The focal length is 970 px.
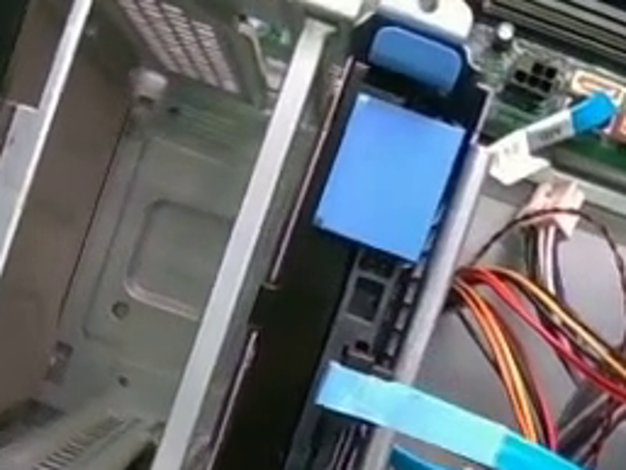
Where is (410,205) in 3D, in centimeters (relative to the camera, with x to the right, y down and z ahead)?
(1.8, -0.5, 18.1)

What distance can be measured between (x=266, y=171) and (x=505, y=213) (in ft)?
0.541

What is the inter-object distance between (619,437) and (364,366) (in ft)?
0.608

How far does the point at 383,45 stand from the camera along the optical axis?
0.177 metres

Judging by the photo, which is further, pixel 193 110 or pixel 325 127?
pixel 193 110

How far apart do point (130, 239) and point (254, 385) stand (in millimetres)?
163

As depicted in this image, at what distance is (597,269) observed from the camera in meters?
0.332

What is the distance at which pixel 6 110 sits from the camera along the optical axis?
169 millimetres

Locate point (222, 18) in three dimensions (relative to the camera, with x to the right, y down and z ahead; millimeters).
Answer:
(-20, -47, 220)

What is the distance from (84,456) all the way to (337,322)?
100 mm

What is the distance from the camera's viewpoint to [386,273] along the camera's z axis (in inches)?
7.30

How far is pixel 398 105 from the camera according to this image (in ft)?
0.596

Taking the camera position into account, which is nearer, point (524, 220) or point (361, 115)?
point (361, 115)

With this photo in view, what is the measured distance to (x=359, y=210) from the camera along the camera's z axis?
18.0 cm

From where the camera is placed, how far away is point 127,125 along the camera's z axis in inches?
13.27

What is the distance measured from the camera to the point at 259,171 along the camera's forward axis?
185mm
